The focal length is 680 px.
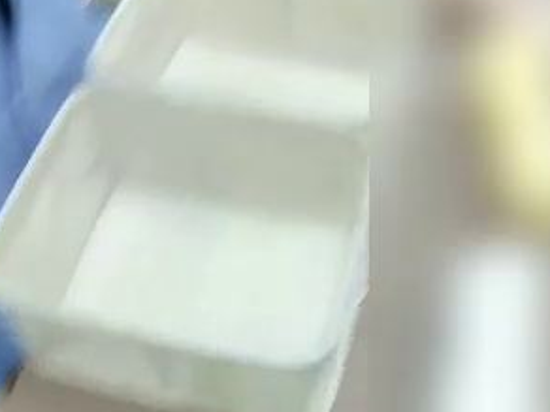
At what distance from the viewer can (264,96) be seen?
774 mm

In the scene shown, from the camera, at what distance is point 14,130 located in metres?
0.667

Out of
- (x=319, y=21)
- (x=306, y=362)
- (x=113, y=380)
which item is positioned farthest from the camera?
(x=319, y=21)

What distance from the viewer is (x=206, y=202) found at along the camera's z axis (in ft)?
2.264

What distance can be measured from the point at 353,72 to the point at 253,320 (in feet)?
1.114

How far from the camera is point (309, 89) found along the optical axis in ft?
2.566

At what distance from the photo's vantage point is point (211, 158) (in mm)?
636

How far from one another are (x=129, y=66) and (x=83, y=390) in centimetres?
33.0

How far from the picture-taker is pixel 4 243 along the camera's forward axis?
52.5cm

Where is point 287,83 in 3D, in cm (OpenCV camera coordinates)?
(1.4, -14.3, 78.8)

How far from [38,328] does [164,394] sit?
12.0 cm

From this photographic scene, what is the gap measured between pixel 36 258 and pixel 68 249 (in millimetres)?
53

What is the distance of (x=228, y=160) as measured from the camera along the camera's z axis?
633 mm

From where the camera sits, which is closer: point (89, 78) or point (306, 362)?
point (306, 362)

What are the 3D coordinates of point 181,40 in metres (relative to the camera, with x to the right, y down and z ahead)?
(-0.112, -0.203, 0.811)

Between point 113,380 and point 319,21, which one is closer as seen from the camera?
point 113,380

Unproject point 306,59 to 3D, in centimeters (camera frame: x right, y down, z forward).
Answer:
(3.7, -17.5, 79.8)

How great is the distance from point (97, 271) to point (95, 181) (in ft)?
0.297

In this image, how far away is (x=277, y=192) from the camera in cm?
65.2

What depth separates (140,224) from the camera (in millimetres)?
676

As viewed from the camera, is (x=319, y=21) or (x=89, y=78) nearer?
(x=89, y=78)

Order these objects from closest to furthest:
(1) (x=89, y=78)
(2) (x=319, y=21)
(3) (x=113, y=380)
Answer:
(3) (x=113, y=380) < (1) (x=89, y=78) < (2) (x=319, y=21)

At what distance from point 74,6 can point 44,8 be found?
0.048 meters
